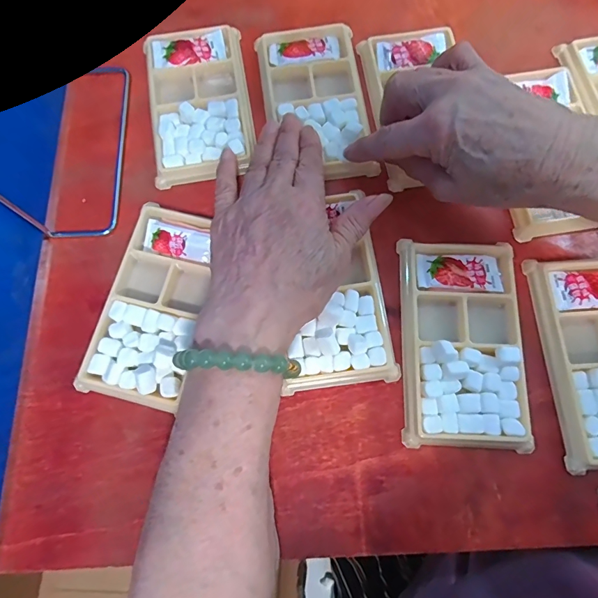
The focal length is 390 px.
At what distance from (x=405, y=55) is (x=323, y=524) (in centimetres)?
34.4

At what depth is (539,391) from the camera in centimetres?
25.5

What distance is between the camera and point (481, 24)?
332mm

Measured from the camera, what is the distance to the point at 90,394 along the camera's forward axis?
257 mm

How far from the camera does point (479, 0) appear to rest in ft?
1.109

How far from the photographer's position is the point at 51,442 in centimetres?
25.0

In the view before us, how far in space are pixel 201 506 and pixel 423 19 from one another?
399 millimetres

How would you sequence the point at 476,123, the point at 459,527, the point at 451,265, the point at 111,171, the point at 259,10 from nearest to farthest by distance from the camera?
the point at 476,123, the point at 459,527, the point at 451,265, the point at 111,171, the point at 259,10

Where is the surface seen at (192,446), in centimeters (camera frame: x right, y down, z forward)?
(-5.4, 7.4, 19.8)

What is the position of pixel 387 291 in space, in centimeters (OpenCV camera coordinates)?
(6.2, -0.5, 27.4)

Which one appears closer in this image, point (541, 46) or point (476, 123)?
point (476, 123)

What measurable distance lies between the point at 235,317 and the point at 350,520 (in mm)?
142

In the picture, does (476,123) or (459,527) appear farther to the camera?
(459,527)

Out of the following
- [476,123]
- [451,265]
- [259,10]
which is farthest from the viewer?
[259,10]

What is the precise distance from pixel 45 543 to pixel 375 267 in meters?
0.266

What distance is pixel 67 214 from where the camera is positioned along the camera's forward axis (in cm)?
29.1

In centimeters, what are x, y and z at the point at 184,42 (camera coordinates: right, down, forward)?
(-9.2, -20.6, 31.6)

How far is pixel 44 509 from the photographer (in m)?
0.238

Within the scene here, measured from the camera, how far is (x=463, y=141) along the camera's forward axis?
0.214m

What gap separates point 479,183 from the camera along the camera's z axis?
0.224 metres

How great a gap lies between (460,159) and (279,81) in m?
0.176

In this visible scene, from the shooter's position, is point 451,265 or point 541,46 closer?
point 451,265

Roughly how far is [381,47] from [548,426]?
0.304 meters
